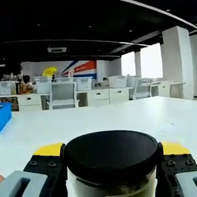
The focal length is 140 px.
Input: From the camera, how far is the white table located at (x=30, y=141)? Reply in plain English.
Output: The z-distance from the camera to the white table located at (x=30, y=141) is 15.0 inches.
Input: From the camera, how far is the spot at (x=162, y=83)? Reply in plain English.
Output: The z-distance from the camera to the spot at (x=162, y=83) is 111.3 inches.
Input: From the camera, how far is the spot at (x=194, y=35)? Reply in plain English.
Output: The z-distance from the camera to the spot at (x=194, y=35) is 150.3 inches.
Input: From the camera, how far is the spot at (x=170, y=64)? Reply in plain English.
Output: The z-distance from the camera to the spot at (x=170, y=64) is 151.3 inches.
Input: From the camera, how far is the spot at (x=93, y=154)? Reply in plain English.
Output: The z-distance from the camera to the spot at (x=93, y=154) is 3.8 inches.
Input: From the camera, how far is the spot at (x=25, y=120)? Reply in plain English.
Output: The z-distance from the camera to the spot at (x=25, y=120) is 23.5 inches.
